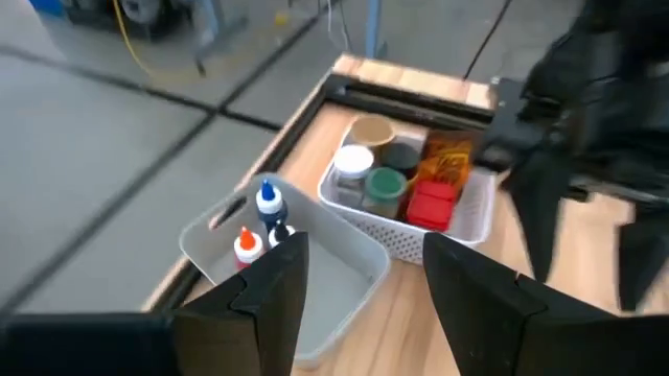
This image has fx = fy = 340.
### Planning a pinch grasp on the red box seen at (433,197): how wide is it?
Best guess: 4.5 cm.

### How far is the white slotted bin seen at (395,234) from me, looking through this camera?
Its depth is about 38.3 cm.

